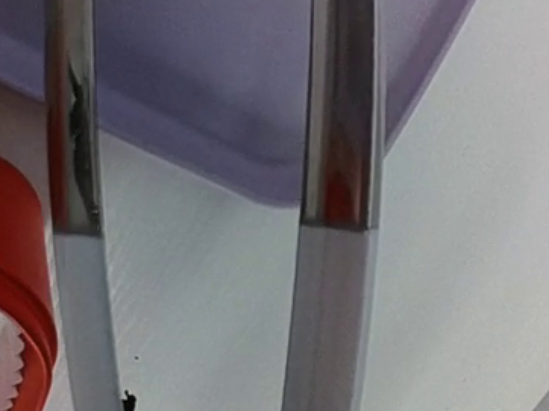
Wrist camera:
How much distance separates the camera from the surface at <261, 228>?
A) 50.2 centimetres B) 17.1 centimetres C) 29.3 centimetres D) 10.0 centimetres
B) 17.1 centimetres
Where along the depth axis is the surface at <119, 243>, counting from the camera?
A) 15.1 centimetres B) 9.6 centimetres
A) 15.1 centimetres
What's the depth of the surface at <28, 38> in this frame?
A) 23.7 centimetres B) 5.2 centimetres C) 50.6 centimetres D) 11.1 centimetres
D) 11.1 centimetres
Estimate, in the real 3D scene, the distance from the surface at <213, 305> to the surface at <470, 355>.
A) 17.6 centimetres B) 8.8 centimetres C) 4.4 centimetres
A) 17.6 centimetres
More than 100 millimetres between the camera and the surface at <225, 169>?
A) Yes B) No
A) Yes
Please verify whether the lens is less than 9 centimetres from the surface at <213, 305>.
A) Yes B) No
B) No
